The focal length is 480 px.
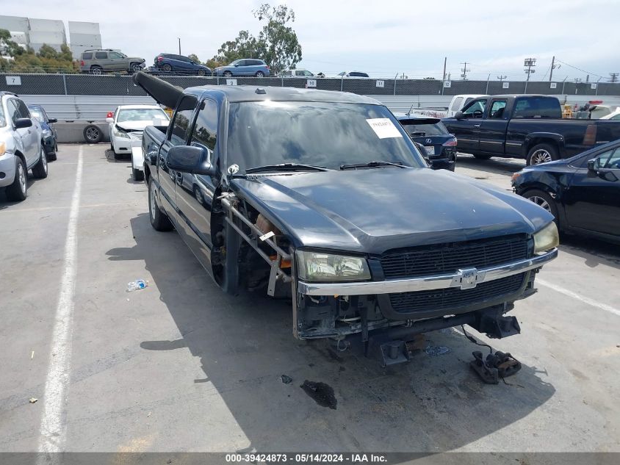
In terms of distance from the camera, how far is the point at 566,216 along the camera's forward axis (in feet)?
21.4

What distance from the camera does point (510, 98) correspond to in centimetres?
1268

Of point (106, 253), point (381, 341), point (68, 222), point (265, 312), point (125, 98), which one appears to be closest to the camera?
point (381, 341)

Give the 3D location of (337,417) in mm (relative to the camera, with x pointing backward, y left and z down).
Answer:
(-3049, -175, 1175)

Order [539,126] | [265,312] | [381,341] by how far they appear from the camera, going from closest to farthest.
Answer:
[381,341], [265,312], [539,126]

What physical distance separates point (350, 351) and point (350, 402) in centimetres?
66

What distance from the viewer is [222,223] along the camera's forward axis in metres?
3.99

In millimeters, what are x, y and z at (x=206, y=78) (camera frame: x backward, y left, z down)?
(-24012, 5161, -7677)

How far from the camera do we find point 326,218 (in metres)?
2.99

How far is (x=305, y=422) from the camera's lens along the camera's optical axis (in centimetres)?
300

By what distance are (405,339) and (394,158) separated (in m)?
1.89

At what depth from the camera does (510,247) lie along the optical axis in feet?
10.3

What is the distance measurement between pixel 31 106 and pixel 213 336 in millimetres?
13098

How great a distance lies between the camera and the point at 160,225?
693cm

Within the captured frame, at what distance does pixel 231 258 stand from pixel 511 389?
2.29 m

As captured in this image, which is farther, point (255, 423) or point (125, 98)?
point (125, 98)

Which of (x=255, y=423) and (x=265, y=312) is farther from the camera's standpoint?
(x=265, y=312)

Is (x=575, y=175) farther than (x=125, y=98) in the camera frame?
No

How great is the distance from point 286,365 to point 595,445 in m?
2.04

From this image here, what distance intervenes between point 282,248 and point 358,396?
1132 mm

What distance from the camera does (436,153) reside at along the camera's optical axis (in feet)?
33.0

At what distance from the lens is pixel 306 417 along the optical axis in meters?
3.04

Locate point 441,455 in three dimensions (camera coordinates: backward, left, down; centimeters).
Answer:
(-275, -75, 127)
